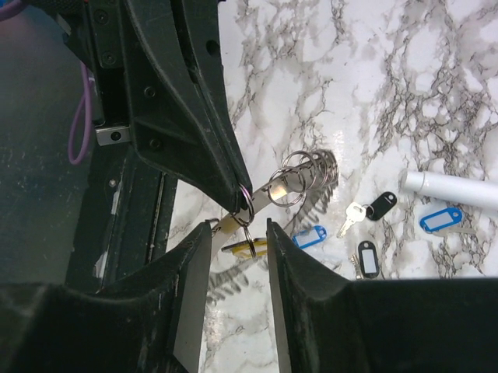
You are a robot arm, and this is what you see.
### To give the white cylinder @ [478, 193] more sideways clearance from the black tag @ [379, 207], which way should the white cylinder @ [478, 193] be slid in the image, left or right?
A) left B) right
B)

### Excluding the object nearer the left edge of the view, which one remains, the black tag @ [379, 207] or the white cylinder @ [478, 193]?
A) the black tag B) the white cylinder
B)

